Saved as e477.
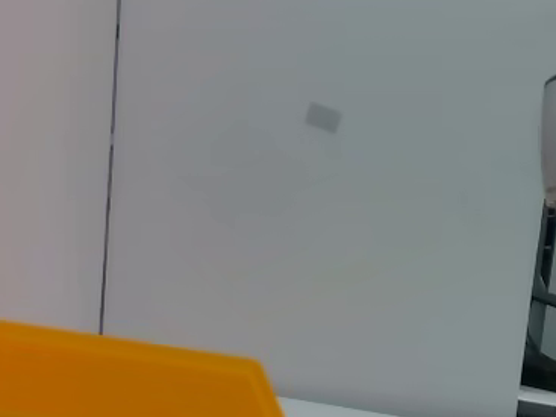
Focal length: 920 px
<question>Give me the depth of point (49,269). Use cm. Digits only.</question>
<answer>79.2</answer>
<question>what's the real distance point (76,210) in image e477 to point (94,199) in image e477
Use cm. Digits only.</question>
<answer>3.1</answer>
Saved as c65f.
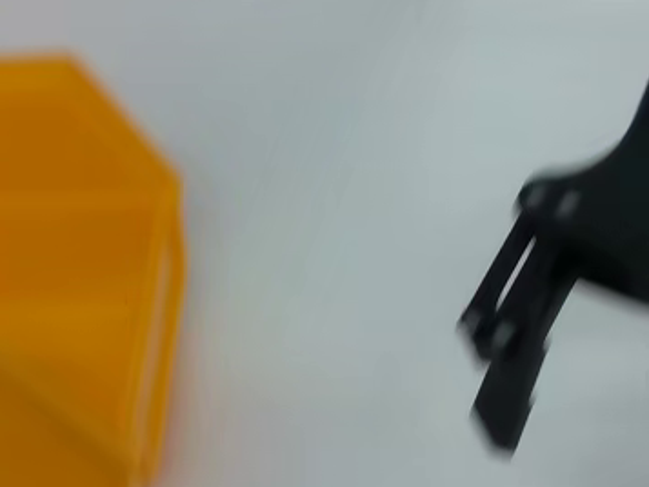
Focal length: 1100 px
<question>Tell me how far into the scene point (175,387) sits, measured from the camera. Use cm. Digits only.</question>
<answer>45.4</answer>
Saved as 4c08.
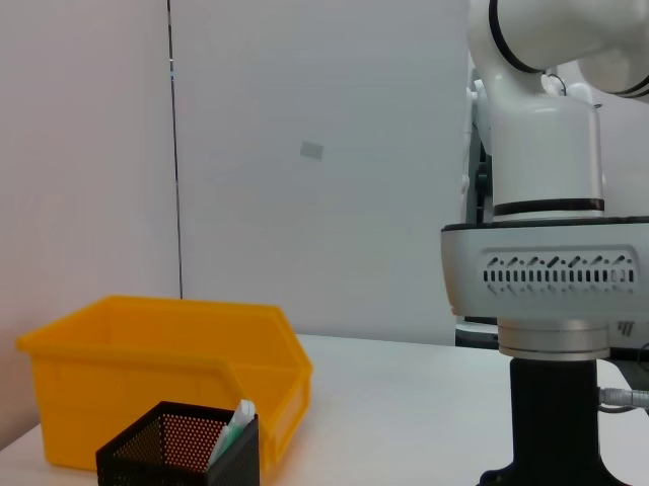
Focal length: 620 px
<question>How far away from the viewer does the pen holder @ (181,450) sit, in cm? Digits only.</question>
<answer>41.6</answer>
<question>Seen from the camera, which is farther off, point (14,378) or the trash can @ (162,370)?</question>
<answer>point (14,378)</answer>
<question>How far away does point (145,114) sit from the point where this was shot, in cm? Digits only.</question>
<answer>79.2</answer>
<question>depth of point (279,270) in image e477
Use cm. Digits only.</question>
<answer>84.7</answer>
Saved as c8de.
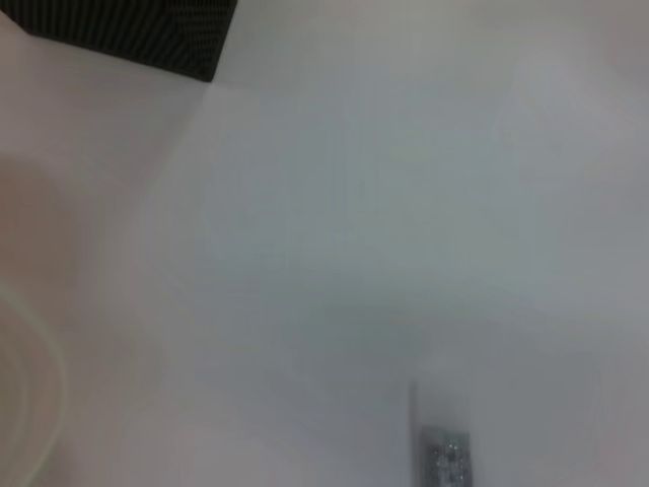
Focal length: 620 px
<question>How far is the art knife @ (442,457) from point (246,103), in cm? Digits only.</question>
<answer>13.1</answer>
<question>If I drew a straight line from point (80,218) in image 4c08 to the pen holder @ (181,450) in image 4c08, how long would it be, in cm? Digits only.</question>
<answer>35.5</answer>
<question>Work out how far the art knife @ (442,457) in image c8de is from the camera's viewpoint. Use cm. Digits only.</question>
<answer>19.0</answer>
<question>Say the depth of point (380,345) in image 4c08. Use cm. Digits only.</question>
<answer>82.8</answer>
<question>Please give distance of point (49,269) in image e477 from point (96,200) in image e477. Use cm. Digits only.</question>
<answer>8.9</answer>
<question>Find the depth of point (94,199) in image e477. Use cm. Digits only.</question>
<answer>85.1</answer>
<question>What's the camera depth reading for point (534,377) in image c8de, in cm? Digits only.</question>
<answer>19.2</answer>
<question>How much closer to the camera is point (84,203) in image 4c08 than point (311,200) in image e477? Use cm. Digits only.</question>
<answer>14.7</answer>
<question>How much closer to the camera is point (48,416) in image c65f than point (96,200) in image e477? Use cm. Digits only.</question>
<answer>52.0</answer>
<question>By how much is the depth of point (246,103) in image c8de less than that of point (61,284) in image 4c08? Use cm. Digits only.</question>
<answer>44.8</answer>
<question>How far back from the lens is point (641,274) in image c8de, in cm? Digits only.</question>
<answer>19.4</answer>
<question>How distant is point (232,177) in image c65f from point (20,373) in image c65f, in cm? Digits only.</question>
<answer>24.0</answer>
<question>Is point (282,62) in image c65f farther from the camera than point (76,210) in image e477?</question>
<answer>No.</answer>
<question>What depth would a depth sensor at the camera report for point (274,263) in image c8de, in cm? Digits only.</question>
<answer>20.2</answer>
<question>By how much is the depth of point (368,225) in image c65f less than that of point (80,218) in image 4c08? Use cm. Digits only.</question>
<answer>16.2</answer>
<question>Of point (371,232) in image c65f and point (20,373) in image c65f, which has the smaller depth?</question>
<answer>point (20,373) in image c65f</answer>
